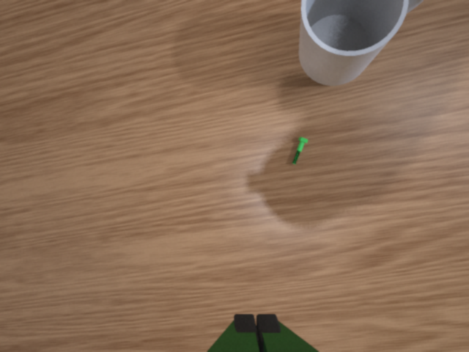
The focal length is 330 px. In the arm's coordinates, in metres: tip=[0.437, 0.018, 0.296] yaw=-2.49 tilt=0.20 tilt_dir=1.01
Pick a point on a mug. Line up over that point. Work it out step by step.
Mug: at (346, 34)
Where the gripper would land: (279, 217)
Offset right in the image ≈ 0.061 m
Offset up in the image ≈ 0.179 m
Image right, in the arm's axes = (cos(yaw), sin(yaw)) = (cos(-2.49), sin(-2.49)) = (-0.795, -0.606)
Image up, in the arm's axes = (-sin(yaw), cos(yaw)) = (0.606, -0.795)
Move = offset right × image right + offset up × image up = 0.061 × (-0.795, -0.606) + 0.179 × (0.606, -0.795) = (0.060, -0.179) m
Goal = tip + move = (0.437, 0.018) + (0.060, -0.179) = (0.497, -0.161) m
Length of the move = √(0.060² + (-0.179)²) = 0.189 m
Lined up already (within 0.02 m)? 0.189 ≥ 0.02, so no
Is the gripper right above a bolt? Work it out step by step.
Bolt: at (299, 149)
Where the gripper would land: (279, 217)
Offset right in the image ≈ 0.018 m
Offset up in the image ≈ 0.070 m
Image right, in the arm's axes = (cos(yaw), sin(yaw)) = (cos(-2.49), sin(-2.49)) = (-0.795, -0.606)
Image up, in the arm's axes = (-sin(yaw), cos(yaw)) = (0.606, -0.795)
Move = offset right × image right + offset up × image up = 0.018 × (-0.795, -0.606) + 0.070 × (0.606, -0.795) = (0.028, -0.067) m
Goal = tip + move = (0.437, 0.018) + (0.028, -0.067) = (0.465, -0.049) m
Length of the move = √(0.028² + (-0.067)²) = 0.073 m
Lined up (within 0.02 m)? 0.073 ≥ 0.02, so no
